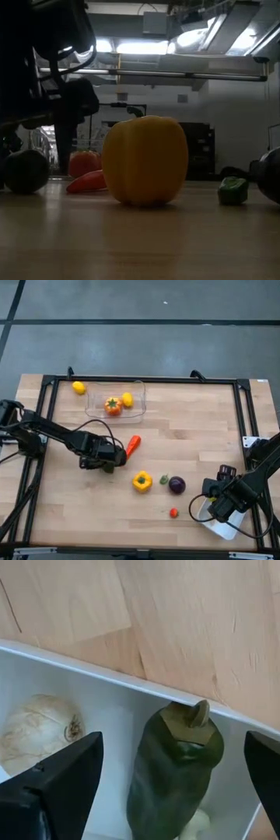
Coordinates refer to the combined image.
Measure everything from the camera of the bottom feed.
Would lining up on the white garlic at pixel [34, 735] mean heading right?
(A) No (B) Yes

(A) No

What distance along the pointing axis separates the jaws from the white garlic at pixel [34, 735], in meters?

0.012 meters.

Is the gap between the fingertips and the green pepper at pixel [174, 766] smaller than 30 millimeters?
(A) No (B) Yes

(B) Yes

